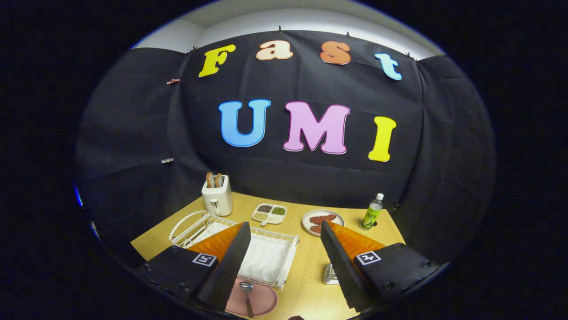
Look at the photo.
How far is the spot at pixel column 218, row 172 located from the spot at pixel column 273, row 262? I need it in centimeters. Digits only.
73.1

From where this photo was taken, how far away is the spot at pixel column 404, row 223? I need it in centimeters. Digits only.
74.9

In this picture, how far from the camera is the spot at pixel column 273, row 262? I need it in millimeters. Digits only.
388

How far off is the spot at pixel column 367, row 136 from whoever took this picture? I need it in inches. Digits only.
28.8

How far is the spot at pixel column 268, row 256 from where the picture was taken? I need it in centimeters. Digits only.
41.6

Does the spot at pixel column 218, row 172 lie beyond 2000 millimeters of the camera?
no

